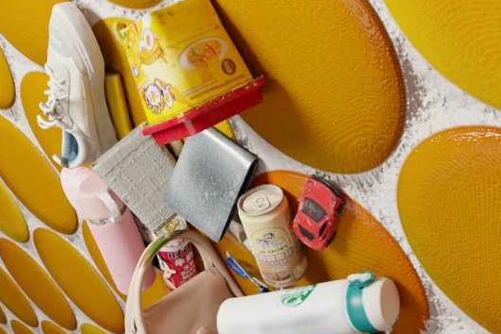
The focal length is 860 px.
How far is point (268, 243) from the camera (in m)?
0.985
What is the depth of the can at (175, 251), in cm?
125.6
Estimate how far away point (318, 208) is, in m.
0.930
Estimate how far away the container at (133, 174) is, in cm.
110.3
